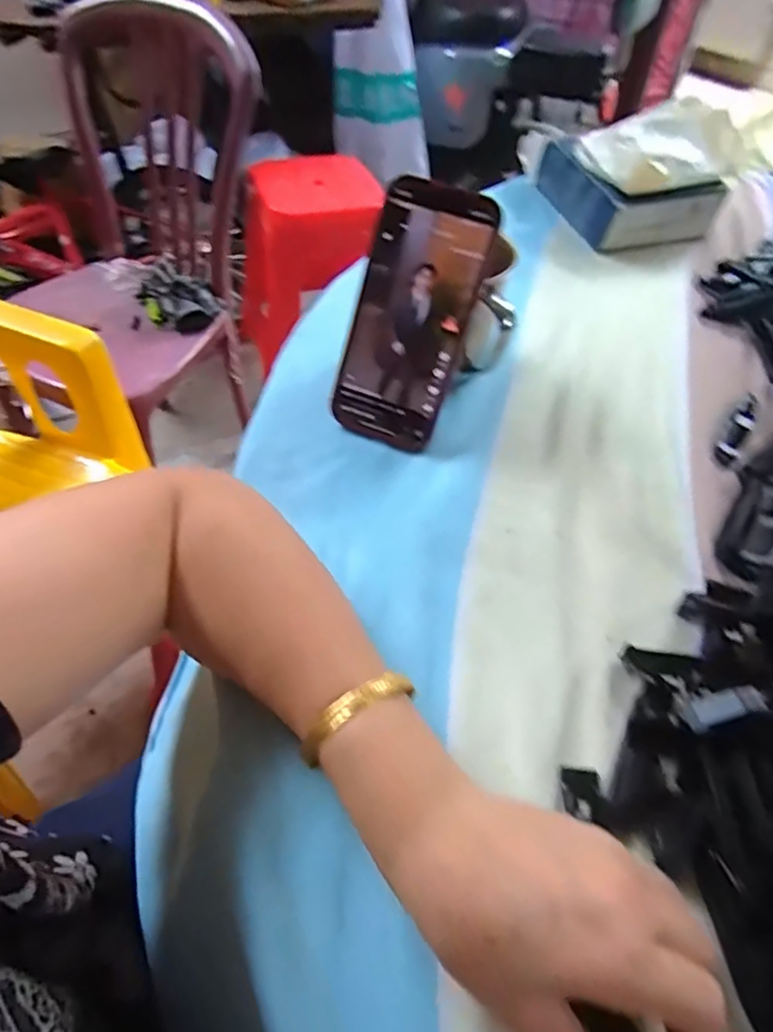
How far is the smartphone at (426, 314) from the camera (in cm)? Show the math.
Edge pixels: (452, 186), (377, 442)
Physical span across the line of sight ≈ 17.3 cm
Span in pixels = sqrt((452 - 377)^2 + (442 - 186)^2) = 267 px
Focal length ≈ 600 px
Depth = focal length * physical span / span in pixels = 600 * 17.3 / 267 = 38.9 cm
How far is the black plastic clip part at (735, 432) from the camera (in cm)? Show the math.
Edge pixels: (753, 395), (719, 466)
Physical span across the line of sight ≈ 5.8 cm
Span in pixels = sqrt((753 - 719)^2 + (466 - 395)^2) = 79 px
Depth = focal length * physical span / span in pixels = 600 * 5.8 / 79 = 44.1 cm
